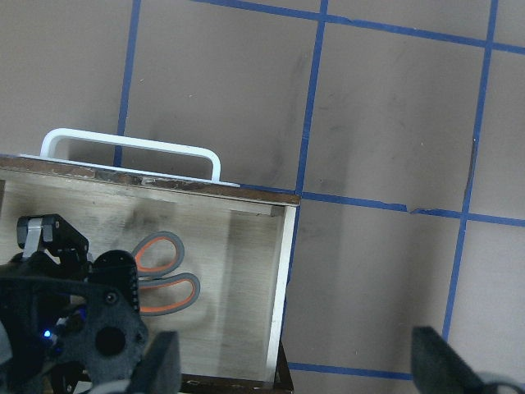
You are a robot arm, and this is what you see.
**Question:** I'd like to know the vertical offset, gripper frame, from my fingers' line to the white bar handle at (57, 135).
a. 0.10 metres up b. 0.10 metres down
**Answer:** a. 0.10 metres up

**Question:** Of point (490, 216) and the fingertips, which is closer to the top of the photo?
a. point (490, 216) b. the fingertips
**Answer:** a. point (490, 216)

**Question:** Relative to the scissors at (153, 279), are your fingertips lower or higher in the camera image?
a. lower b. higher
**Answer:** a. lower

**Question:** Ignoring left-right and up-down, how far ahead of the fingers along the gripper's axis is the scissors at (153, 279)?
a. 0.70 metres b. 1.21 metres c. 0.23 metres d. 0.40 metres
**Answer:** c. 0.23 metres

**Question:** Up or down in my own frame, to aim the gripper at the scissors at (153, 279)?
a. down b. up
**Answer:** a. down

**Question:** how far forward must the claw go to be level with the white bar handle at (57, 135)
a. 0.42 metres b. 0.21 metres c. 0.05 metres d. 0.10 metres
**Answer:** b. 0.21 metres

